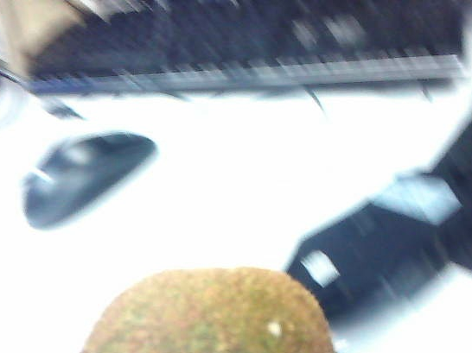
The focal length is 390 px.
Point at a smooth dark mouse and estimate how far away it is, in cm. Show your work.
Pixel: (84, 167)
Endpoints: (25, 211), (127, 134)
Span in pixels = sqrt((127 - 25)^2 + (211 - 134)^2) = 128 px
True span: about 9.6 cm
Distance = focal length * true span / span in pixels = 390 * 9.6 / 128 = 29.2 cm
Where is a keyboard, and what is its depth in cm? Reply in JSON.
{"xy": [169, 45], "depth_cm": 39.1}
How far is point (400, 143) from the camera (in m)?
0.28
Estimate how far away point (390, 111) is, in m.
0.31
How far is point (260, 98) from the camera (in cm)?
35.7
